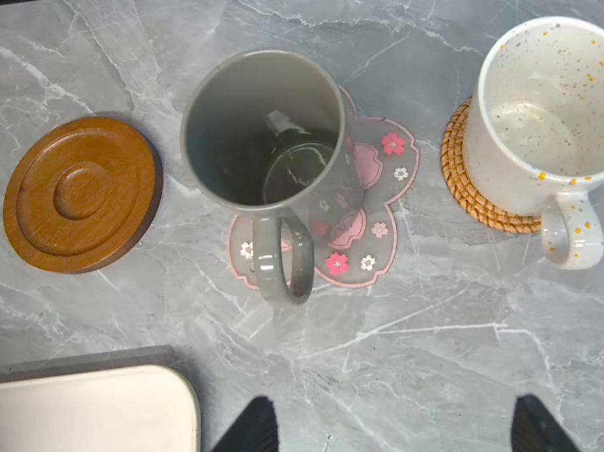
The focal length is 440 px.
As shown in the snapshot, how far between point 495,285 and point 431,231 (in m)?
0.055

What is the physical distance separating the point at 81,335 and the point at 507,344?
28.6cm

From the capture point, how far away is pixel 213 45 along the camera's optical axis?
372mm

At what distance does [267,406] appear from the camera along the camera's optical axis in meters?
0.098

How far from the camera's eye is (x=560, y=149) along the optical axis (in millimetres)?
277

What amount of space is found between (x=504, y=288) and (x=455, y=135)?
108 millimetres

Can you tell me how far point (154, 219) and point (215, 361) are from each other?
0.107m

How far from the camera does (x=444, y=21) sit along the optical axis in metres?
0.329

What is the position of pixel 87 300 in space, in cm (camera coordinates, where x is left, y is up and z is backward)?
(14.2, -4.5, -35.0)

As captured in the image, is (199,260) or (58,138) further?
(58,138)

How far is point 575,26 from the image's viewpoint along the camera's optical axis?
0.204 m

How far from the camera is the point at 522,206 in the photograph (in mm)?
245

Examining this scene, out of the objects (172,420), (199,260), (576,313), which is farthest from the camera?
(199,260)

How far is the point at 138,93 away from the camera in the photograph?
0.377 m

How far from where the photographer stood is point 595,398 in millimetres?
258

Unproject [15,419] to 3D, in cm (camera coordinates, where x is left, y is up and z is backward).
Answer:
(17.4, -11.1, -34.0)

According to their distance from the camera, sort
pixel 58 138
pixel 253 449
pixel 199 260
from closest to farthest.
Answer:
pixel 253 449, pixel 199 260, pixel 58 138

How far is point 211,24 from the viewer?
1.237 feet

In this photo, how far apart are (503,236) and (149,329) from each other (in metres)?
0.249

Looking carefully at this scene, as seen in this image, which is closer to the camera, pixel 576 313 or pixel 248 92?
pixel 248 92

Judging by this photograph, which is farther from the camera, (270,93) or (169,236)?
(169,236)

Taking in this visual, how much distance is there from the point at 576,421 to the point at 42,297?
1.199ft

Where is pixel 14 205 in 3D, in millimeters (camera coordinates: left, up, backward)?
(199, 18, -366)
